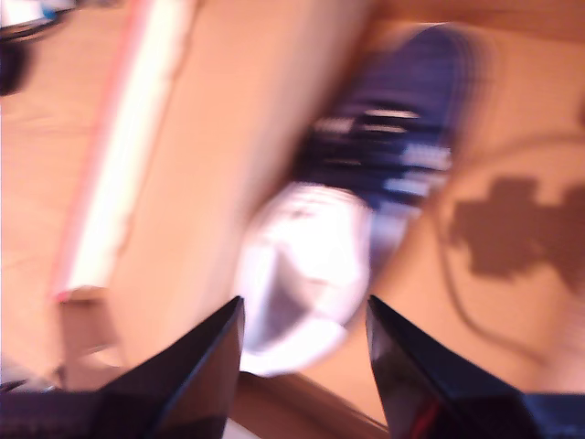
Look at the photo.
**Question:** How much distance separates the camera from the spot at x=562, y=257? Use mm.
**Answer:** Approximately 284 mm.

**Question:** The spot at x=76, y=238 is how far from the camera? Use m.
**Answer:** The spot at x=76, y=238 sits about 0.420 m away.

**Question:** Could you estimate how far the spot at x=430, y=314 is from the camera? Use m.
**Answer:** Somewhere near 0.310 m.

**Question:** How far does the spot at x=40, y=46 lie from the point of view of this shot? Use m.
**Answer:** 0.494 m from the camera.

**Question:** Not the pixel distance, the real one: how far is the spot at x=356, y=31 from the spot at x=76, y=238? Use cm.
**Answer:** That's roughly 32.9 cm.

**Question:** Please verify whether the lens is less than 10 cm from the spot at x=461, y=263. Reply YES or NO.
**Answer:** NO

